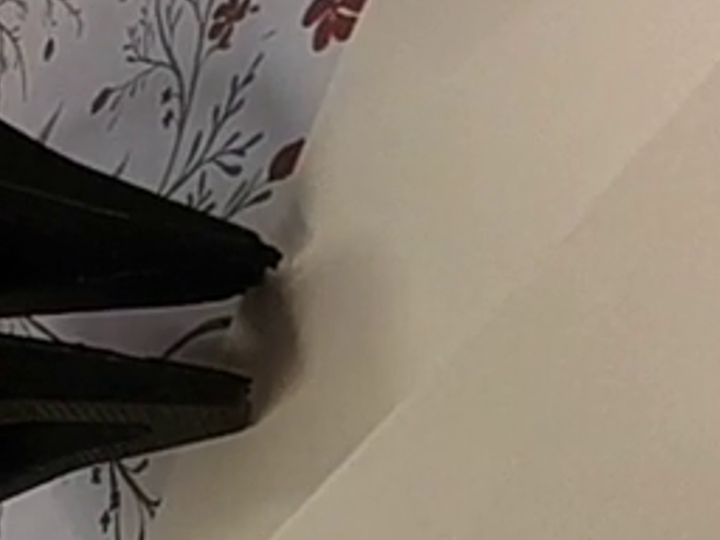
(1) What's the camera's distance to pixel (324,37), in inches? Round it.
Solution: 7 inches
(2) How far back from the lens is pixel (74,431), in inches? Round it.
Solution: 6 inches
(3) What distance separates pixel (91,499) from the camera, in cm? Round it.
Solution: 18 centimetres
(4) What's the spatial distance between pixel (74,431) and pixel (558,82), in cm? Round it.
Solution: 9 centimetres
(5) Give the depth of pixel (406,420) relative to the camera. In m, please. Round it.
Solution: 0.13 metres
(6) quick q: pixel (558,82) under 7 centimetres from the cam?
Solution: no
